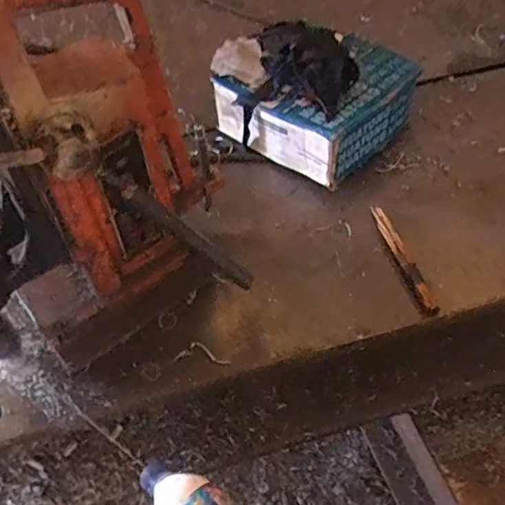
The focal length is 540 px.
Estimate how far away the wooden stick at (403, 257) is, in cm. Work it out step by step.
Edges: (374, 206), (433, 315)
Real span ≈ 18.8 cm
Apparent span = sqrt((433 - 374)^2 + (315 - 206)^2) = 124 px
Distance = focal length * real span / apparent span = 540 * 18.8 / 124 = 81.9 cm
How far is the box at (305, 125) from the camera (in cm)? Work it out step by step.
Edges: (210, 78), (419, 77)
Real span ≈ 37.4 cm
Apparent span = sqrt((419 - 210)^2 + (78 - 77)^2) = 209 px
Distance = focal length * real span / apparent span = 540 * 37.4 / 209 = 96.6 cm
